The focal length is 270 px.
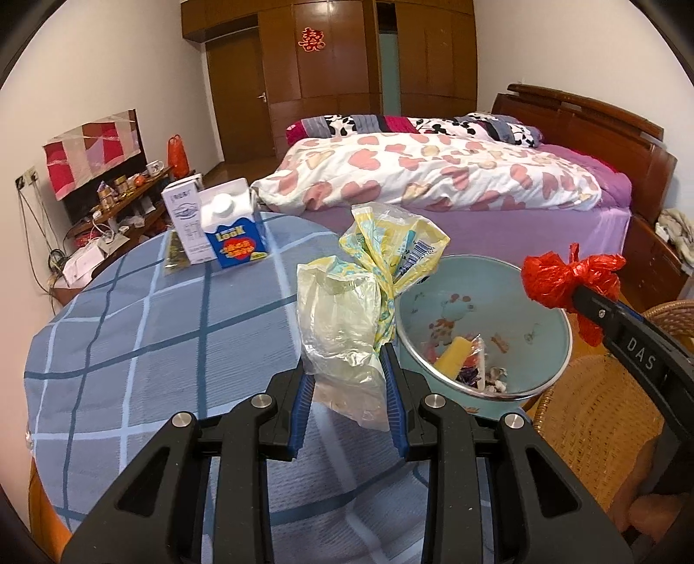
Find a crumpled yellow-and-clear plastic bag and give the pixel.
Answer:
[347, 313]

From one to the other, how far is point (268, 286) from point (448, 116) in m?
3.669

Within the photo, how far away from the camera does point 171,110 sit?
1.957 meters

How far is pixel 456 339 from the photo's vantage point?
338mm

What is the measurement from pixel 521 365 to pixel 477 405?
0.568ft

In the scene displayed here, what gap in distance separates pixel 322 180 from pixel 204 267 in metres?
0.514

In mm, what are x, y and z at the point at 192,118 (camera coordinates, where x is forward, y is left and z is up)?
(2454, 1945, 2094)

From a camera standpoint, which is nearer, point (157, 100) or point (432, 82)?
point (157, 100)

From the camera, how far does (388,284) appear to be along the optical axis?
0.132 metres

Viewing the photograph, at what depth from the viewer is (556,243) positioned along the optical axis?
902 millimetres

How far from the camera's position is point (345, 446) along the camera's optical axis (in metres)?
0.165

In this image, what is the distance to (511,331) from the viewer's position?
13.89 inches

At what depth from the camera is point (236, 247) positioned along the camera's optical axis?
34.3 cm

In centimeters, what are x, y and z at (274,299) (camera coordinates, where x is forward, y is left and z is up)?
(29.4, 8.2, -1.6)

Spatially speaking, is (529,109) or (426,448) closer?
(426,448)

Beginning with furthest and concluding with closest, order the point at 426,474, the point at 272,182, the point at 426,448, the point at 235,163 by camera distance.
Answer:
1. the point at 235,163
2. the point at 272,182
3. the point at 426,474
4. the point at 426,448

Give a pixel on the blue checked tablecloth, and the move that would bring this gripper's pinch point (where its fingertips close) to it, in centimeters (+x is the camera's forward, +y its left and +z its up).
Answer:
[129, 339], offset (13.0, 28.6, -3.6)

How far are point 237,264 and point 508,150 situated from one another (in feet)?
4.699

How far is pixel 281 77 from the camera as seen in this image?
2.377m
